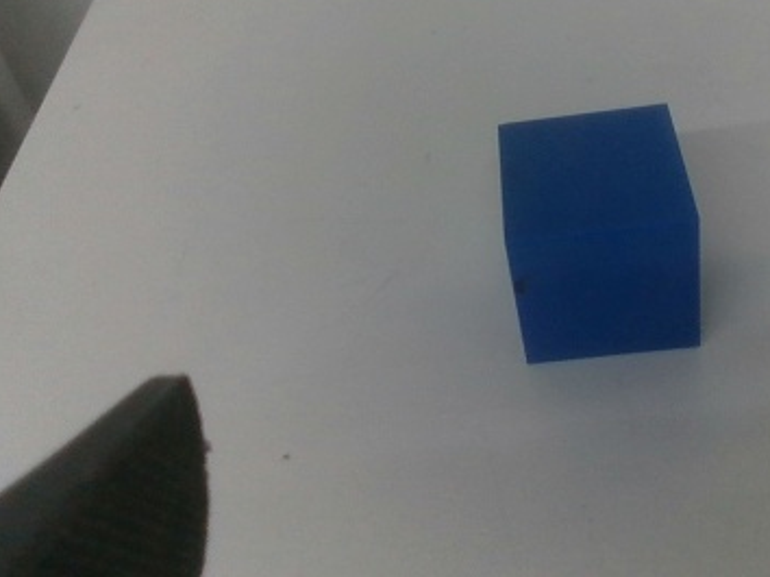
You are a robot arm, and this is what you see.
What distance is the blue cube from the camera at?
~23.4 centimeters.
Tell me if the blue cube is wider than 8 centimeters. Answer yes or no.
No.
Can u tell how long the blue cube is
~6.5 centimeters.
